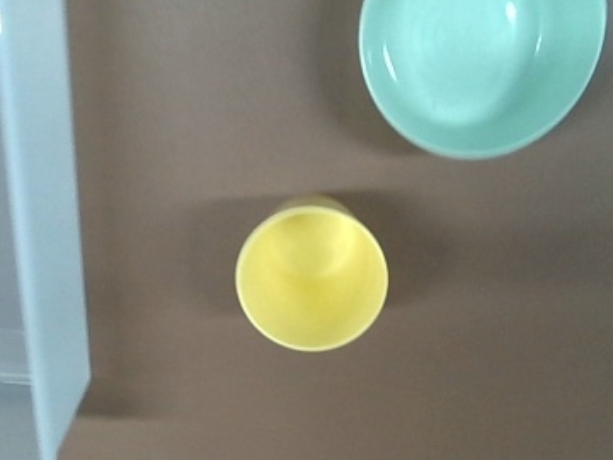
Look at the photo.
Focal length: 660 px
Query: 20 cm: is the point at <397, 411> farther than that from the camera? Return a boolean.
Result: True
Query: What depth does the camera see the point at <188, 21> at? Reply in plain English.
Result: It's about 38.1 cm away.
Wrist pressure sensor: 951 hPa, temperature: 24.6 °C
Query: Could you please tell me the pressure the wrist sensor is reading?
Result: 951 hPa
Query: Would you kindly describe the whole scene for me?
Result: The camera looks down at a plain brownish surface with an empty yellow cup near the middle. A mint-green bowl is partly in view at the upper right, and part of a pale blue-grey bin or tray runs along the left edge.
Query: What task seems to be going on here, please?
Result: The robot seems to be getting ready to pick up or move the tableware, though no grasp is visible yet.
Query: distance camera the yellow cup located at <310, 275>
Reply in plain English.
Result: It's roughly 41.3 cm from the lens.
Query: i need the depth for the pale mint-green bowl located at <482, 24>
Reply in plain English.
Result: The camera is 37.9 cm from the pale mint-green bowl located at <482, 24>.
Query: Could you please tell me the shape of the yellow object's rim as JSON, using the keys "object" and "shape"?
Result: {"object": "yellow object's rim", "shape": "round"}
